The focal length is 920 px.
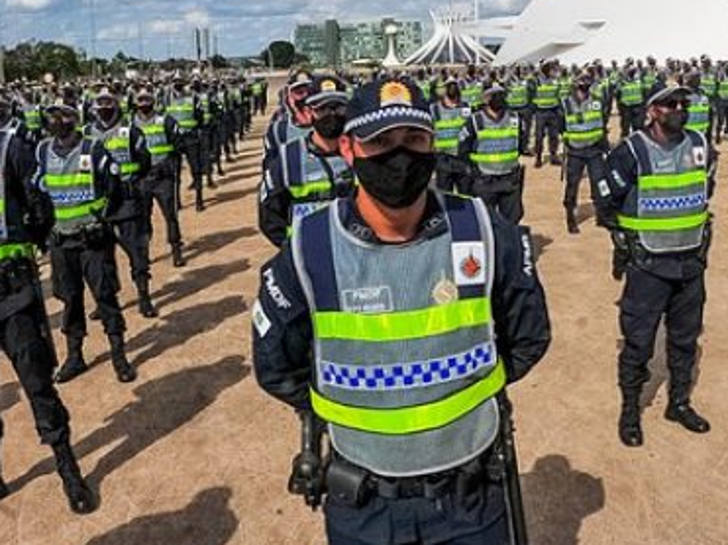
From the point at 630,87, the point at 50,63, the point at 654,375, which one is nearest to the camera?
the point at 654,375

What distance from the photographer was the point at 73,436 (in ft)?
21.5

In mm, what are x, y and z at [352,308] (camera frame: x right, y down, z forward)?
(-34, 110, 2802)

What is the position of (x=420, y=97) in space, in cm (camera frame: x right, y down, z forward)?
(18, -55, 290)

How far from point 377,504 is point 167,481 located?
10.0 feet

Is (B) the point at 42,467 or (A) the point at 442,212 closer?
(A) the point at 442,212

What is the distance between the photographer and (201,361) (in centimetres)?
797

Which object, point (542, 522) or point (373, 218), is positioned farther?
point (542, 522)

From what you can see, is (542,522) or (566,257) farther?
(566,257)

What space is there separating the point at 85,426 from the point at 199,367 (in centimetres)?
130

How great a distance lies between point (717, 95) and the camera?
23219mm

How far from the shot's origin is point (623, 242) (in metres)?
5.98

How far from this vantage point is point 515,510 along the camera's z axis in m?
3.13

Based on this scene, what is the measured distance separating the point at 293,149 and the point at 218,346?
2343 mm

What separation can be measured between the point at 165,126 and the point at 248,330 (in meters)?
5.16

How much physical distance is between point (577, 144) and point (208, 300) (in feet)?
20.9

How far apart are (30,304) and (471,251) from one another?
3.42 m

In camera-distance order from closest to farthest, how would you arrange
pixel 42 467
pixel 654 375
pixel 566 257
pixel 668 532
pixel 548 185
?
pixel 668 532 → pixel 42 467 → pixel 654 375 → pixel 566 257 → pixel 548 185

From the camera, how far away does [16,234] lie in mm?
5420

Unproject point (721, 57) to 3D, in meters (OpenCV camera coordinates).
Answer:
(26.04, -15.66, 66.09)

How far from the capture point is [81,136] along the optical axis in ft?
27.0

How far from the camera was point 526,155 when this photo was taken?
22693mm

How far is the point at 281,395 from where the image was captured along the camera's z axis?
9.97ft
